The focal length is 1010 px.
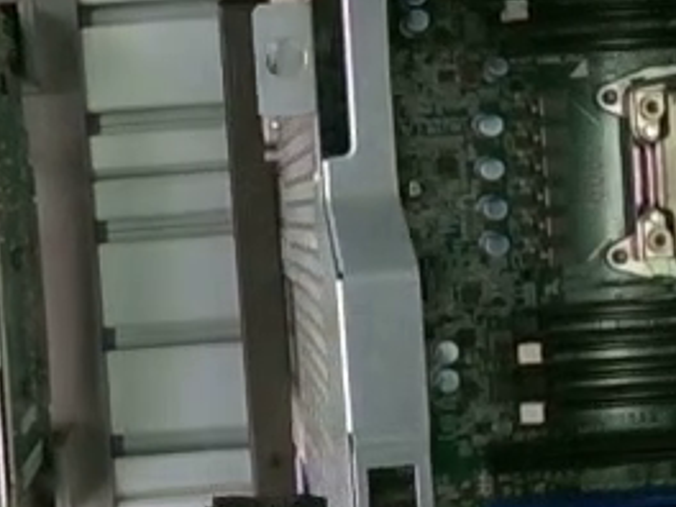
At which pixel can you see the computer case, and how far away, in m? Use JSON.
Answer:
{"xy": [341, 116], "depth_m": 0.221}

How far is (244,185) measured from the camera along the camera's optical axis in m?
0.352

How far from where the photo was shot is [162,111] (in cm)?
36.4

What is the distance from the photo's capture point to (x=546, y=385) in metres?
0.356

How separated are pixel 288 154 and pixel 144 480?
5.71 inches

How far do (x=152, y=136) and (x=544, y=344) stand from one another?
156 millimetres

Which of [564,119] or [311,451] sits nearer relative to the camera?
[311,451]

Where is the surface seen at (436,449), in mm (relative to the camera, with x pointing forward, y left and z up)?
(365, -34, -69)

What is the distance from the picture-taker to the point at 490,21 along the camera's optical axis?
0.356 metres

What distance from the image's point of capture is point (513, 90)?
0.362m

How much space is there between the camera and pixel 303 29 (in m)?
0.217

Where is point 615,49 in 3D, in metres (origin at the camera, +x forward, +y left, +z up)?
(0.364, -0.096, 0.072)

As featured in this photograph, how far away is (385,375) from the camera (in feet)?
0.679

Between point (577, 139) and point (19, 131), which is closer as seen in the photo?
point (19, 131)

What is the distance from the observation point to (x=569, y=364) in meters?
0.365

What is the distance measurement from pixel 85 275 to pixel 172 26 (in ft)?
0.315

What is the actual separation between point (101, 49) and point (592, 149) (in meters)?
0.179

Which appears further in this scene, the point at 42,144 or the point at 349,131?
the point at 42,144
